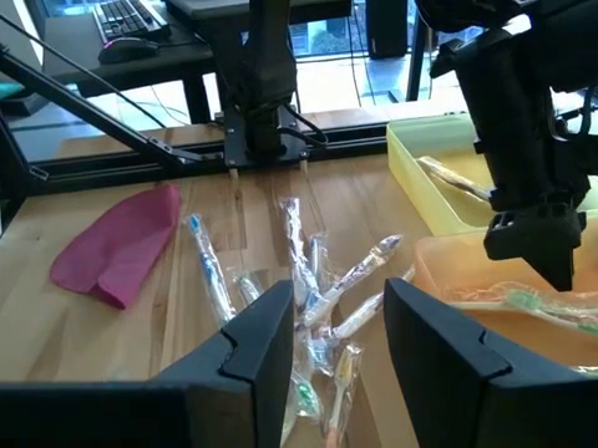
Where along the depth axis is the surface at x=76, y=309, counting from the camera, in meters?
0.422

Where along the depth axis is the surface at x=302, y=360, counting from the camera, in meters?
0.347

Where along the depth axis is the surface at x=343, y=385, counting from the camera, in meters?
0.332

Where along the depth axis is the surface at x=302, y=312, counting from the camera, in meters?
0.393

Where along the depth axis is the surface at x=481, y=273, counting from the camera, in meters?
0.414

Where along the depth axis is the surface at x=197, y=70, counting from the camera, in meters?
0.886

